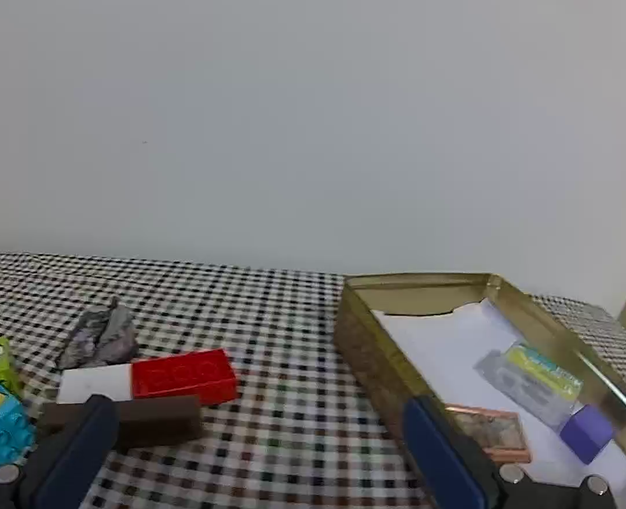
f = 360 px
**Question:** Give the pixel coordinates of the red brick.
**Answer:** (185,375)

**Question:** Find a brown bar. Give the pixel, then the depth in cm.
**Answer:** (147,418), 16 cm

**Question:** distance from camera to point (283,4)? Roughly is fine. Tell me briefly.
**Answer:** Somewhere near 31 cm.

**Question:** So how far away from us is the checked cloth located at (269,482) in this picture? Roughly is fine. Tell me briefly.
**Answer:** The camera is 16 cm from the checked cloth located at (269,482).

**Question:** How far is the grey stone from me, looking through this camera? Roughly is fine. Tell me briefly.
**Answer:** Somewhere near 21 cm.

